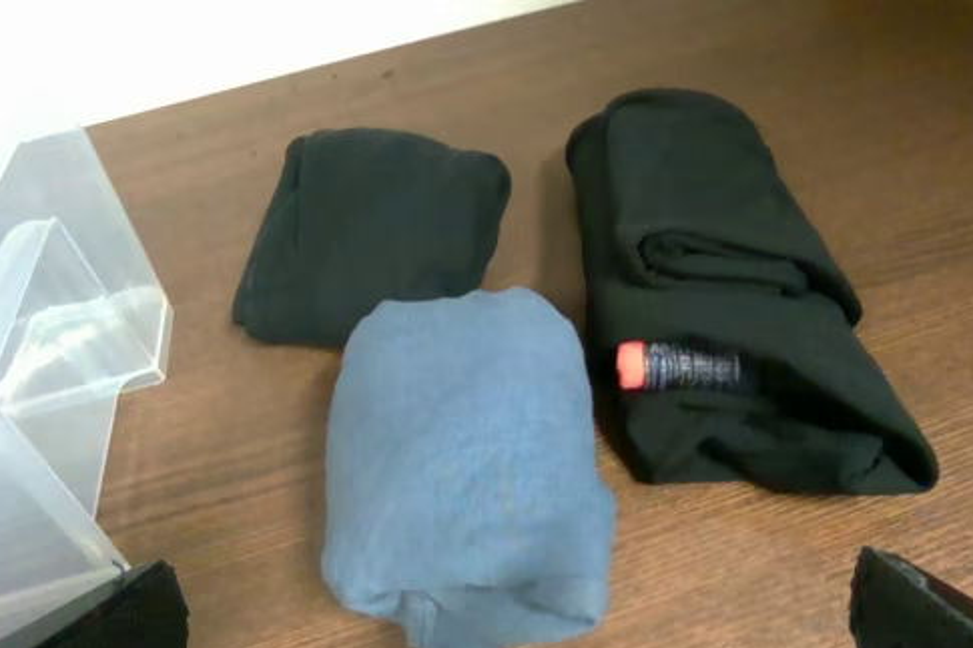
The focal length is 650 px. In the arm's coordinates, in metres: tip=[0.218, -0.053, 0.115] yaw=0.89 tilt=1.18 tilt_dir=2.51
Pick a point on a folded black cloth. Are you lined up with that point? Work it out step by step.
Folded black cloth: at (366, 229)
Going straight down, the gripper lands: below the picture
Gap right in the picture ≈ -0.069 m
Gap up in the picture ≈ 0.207 m
Picture right, in the arm's axes = (cos(yaw), sin(yaw)) = (cos(0.89), sin(0.89)) = (0.629, 0.777)
Picture up, in the arm's axes = (-sin(yaw), cos(yaw)) = (-0.777, 0.629)
Move = gap right * picture right + gap up * picture up = -0.069 * (0.629, 0.777) + 0.207 * (-0.777, 0.629) = (-0.204, 0.077) m
Target = tip + move = (0.218, -0.053) + (-0.204, 0.077) = (0.014, 0.024) m
Length of the move = sqrt((-0.204)^2 + 0.077^2) = 0.218 m
Lined up (within 0.02 m)? 0.218 >= 0.02, so no
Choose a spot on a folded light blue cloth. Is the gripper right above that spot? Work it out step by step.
Folded light blue cloth: at (456, 462)
Going straight down, the gripper lands: below the picture
Gap right in the picture ≈ -0.018 m
Gap up in the picture ≈ 0.070 m
Picture right, in the arm's axes = (cos(yaw), sin(yaw)) = (cos(0.89), sin(0.89)) = (0.629, 0.777)
Picture up, in the arm's axes = (-sin(yaw), cos(yaw)) = (-0.777, 0.629)
Move = gap right * picture right + gap up * picture up = -0.018 * (0.629, 0.777) + 0.070 * (-0.777, 0.629) = (-0.066, 0.030) m
Target = tip + move = (0.218, -0.053) + (-0.066, 0.030) = (0.152, -0.023) m
Length of the move = sqrt((-0.066)^2 + 0.030^2) = 0.072 m
Lined up (within 0.02 m)? 0.072 >= 0.02, so no
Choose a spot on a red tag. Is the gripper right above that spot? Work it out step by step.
Red tag: at (632, 366)
Going straight down, the gripper lands: below the picture
Gap right in the picture ≈ 0.042 m
Gap up in the picture ≈ 0.126 m
Picture right, in the arm's axes = (cos(yaw), sin(yaw)) = (cos(0.89), sin(0.89)) = (0.629, 0.777)
Picture up, in the arm's axes = (-sin(yaw), cos(yaw)) = (-0.777, 0.629)
Move = gap right * picture right + gap up * picture up = 0.042 * (0.629, 0.777) + 0.126 * (-0.777, 0.629) = (-0.071, 0.112) m
Target = tip + move = (0.218, -0.053) + (-0.071, 0.112) = (0.147, 0.059) m
Length of the move = sqrt((-0.071)^2 + 0.112^2) = 0.133 m
Lined up (within 0.02 m)? 0.133 >= 0.02, so no
